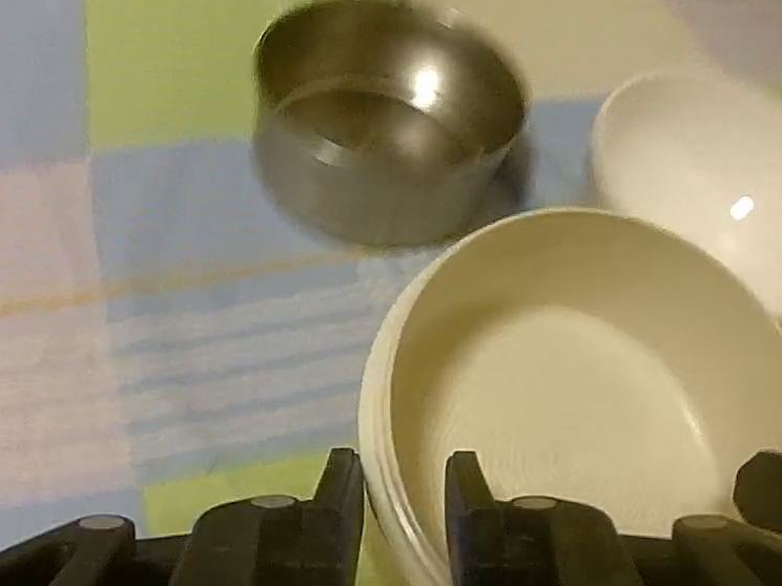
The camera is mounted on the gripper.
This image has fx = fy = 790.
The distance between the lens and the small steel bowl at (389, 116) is 0.359 m.
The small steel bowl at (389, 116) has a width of 0.108 m.
